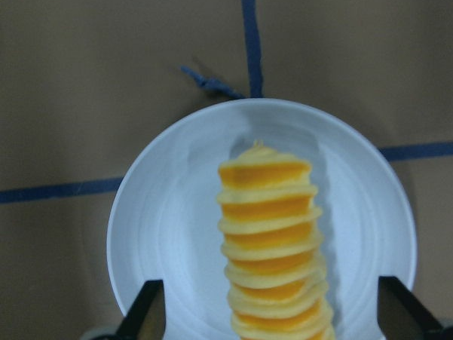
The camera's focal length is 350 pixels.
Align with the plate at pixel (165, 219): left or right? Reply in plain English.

The plate at pixel (165, 219) lies to the gripper's left.

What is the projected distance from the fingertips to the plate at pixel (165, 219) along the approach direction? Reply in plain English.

Projected onto the approach axis, the distance from the fingertips to the plate at pixel (165, 219) comes to 0.091 meters.

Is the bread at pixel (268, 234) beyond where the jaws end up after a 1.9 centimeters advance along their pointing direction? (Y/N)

Y

